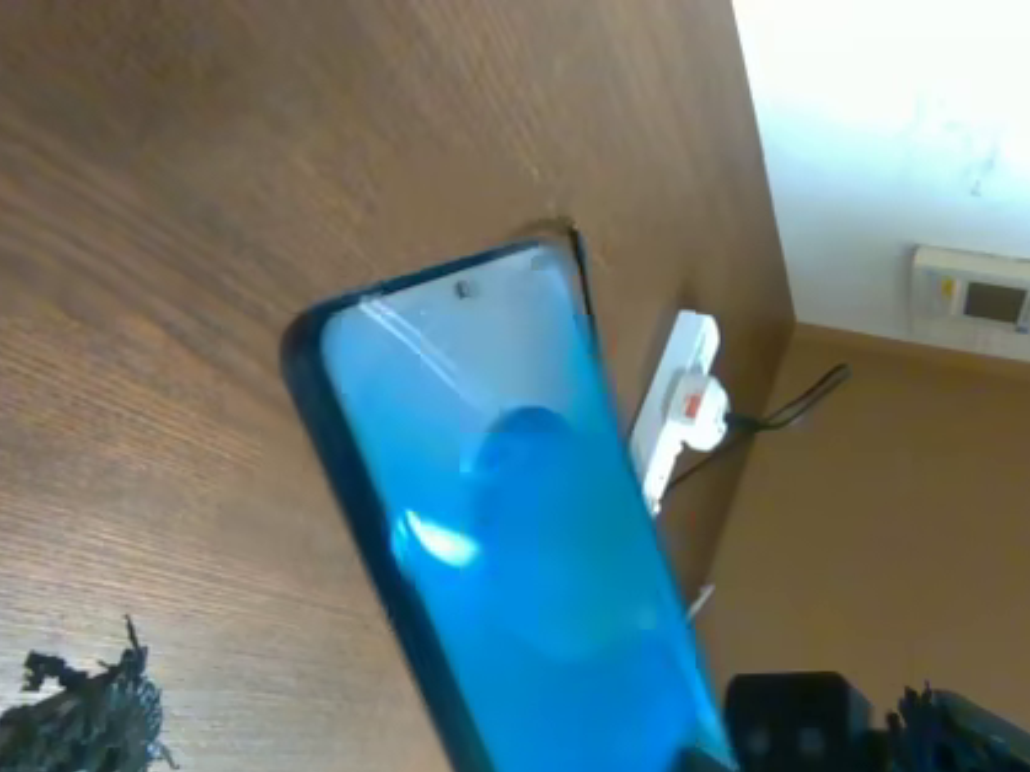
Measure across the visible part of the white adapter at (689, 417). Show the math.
True span ≈ 6.8 cm
Opposite edges: (644, 400), (724, 431)
Apparent span = √((724 - 644)² + (431 - 400)²) = 86 px
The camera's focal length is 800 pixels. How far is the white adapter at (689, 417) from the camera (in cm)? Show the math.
Depth = focal length × true span / apparent span = 800 × 6.8 / 86 = 63.3 cm
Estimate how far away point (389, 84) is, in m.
0.313
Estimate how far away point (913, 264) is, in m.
0.798
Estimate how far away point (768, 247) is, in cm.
84.1
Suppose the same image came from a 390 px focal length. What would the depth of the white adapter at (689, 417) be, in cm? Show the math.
Depth = focal length × true span / apparent span = 390 × 6.8 / 86 = 30.8 cm
